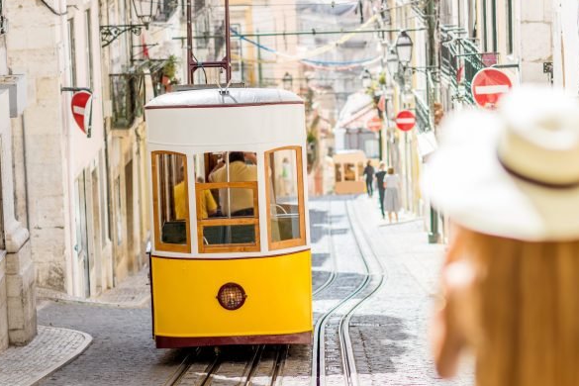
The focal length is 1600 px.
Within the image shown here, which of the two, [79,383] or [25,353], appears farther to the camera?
[25,353]

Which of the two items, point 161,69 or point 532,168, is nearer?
point 532,168

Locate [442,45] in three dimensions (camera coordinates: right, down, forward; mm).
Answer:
(3351, -3232, 35112)

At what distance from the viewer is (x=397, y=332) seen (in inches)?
713

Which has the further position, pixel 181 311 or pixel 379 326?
pixel 379 326

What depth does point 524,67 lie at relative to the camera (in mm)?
25347

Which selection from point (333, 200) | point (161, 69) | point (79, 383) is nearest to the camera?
point (79, 383)

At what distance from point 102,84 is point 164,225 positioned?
15262 millimetres

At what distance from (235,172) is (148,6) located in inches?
878

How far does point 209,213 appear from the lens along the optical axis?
14.9m

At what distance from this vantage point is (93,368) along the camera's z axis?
50.7ft

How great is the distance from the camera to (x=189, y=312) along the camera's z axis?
49.8ft

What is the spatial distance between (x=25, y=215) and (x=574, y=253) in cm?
1793

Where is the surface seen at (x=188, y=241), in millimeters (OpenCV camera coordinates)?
(-953, 462, 15042)

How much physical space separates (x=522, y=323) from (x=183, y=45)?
4236cm

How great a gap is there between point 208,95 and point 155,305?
2118mm

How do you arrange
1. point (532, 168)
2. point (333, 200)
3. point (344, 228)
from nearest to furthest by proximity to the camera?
point (532, 168), point (344, 228), point (333, 200)

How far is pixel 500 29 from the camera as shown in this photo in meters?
27.9

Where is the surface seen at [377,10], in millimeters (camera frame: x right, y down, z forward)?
(3226, -6693, 58874)

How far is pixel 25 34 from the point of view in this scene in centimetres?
2366

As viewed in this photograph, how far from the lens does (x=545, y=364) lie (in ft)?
11.7

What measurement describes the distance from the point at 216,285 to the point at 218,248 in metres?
0.35

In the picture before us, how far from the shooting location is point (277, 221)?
15.0 meters
